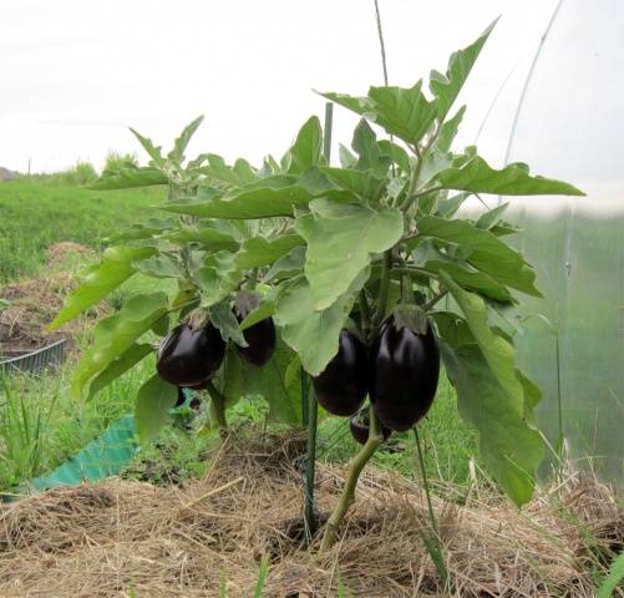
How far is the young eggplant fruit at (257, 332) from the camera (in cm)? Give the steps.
Opposite edges: (251, 291), (259, 366)
Physical span ≈ 10.9 cm
Apparent span = √((259 − 251)² + (366 − 291)²) = 75 px
Focal length ≈ 870 px
Depth = focal length × physical span / apparent span = 870 × 10.9 / 75 = 126.4 cm
